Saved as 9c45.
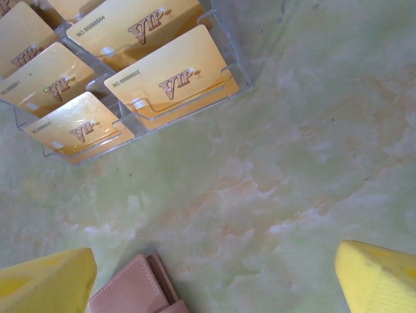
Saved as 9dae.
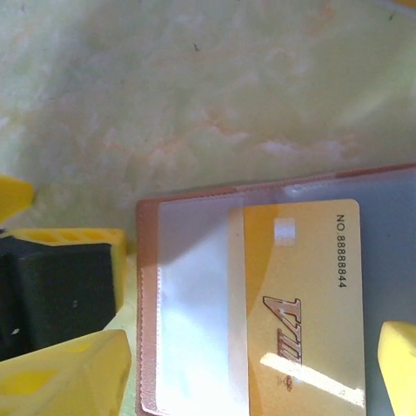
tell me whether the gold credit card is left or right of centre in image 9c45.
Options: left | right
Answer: left
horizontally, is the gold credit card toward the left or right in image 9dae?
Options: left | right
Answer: right
